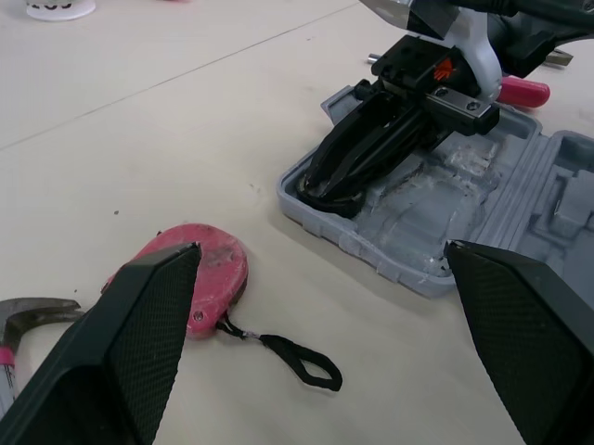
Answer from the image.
**Pixel (550, 198) — depth? Use m. Answer in JSON.**
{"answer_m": 0.232}

**What's the distance to pixel (415, 74) from the camera position? Use m. Answer in JSON.**
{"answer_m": 0.190}

**What distance separates pixel (90, 319) from the camera? Use m. Answer in JSON.**
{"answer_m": 0.063}

**So is pixel (336, 408) further from the camera than 0.1 m, would you say? Answer in JSON.**
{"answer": true}

**What's the depth of pixel (423, 237) in this frame? Use m. Answer in JSON.**
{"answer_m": 0.214}

**In this picture, how far from the camera is pixel (573, 319)? Use m. Answer in JSON.**
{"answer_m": 0.059}

**I'd like the distance from the camera to pixel (125, 273). Use m. Answer in JSON.**
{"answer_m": 0.074}

